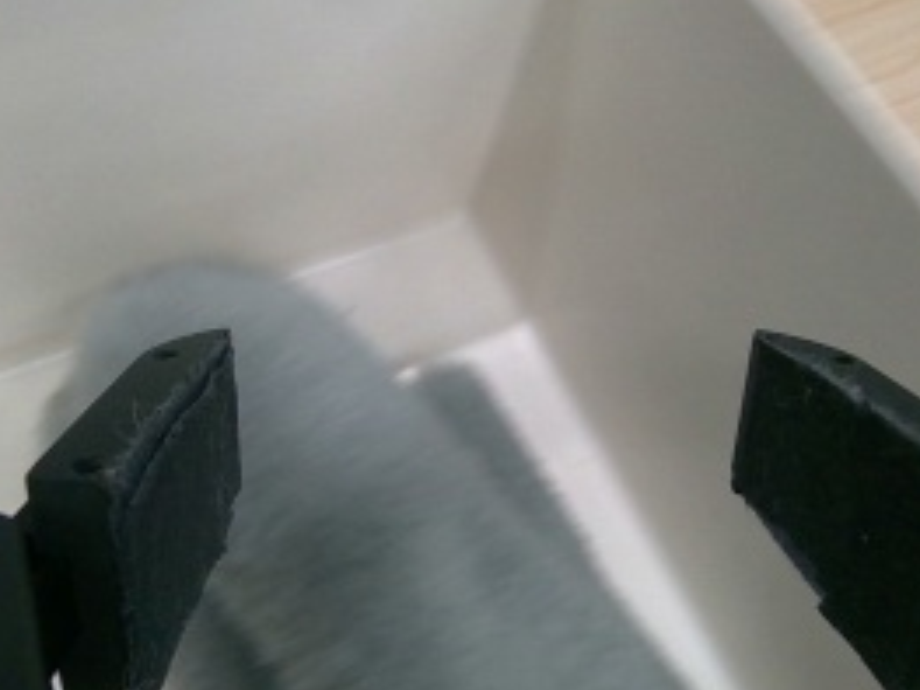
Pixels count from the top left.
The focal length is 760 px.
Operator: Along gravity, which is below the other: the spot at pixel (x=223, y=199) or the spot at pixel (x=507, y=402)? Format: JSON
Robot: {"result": "spot at pixel (x=507, y=402)"}
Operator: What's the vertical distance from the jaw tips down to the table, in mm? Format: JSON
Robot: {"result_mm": 127}
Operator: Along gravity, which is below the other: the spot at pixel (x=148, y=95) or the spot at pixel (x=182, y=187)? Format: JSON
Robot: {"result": "spot at pixel (x=182, y=187)"}
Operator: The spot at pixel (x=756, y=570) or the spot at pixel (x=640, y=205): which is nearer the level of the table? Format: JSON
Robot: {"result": "spot at pixel (x=756, y=570)"}
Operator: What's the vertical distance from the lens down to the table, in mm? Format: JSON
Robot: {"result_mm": 229}
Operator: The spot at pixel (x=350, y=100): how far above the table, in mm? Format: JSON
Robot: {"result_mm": 65}
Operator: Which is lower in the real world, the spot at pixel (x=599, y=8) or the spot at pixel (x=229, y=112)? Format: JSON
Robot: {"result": "spot at pixel (x=229, y=112)"}
